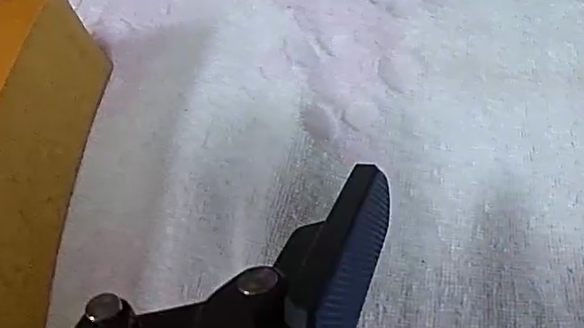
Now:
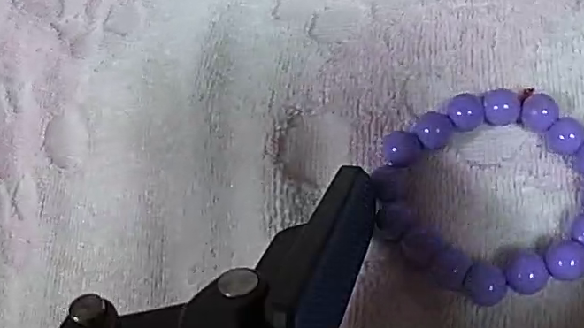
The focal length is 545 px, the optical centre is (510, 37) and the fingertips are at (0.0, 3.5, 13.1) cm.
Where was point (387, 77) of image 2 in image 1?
out of view
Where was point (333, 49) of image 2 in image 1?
out of view
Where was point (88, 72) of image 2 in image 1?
[415, 28]
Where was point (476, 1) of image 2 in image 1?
out of view
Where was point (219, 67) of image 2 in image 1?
[543, 26]
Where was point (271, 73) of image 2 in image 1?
out of view
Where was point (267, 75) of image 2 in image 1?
out of view
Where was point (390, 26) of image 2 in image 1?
out of view
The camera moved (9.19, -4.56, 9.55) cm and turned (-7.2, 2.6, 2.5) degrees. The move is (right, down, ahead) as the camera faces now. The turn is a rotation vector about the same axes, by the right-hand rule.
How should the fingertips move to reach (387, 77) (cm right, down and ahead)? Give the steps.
Same point in image 1: out of view, so can't triangulate
Estimated depth ~ 14.4 cm
Right of the camera = (x - centre x) * depth / focal length = (387 - 510) * 14.4 / 545 = -3.2 cm
Down from the camera = (y - centre y) * depth / focal length = (77 - 37) * 14.4 / 545 = 1.1 cm
Offset = (right, down, depth) - fingertips = (-3.2, 1.1, 14.4) - (0.0, 3.5, 13.1) = (-3.2, -2.4, 1.3) cm
Is that point where the fingertips would close? no
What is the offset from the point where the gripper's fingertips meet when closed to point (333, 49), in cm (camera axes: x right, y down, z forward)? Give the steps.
Same point in image 1: out of view, so can't triangulate
Estimated depth ~ 15.1 cm
Right of the camera ~ -5.1 cm
Down from the camera ~ 0.3 cm
Offset = (right, down, depth) - fingertips = (-5.1, 0.3, 15.1) - (0.0, 3.5, 13.1) = (-5.1, -3.2, 2.0) cm
Is that point where the fingertips would close? no
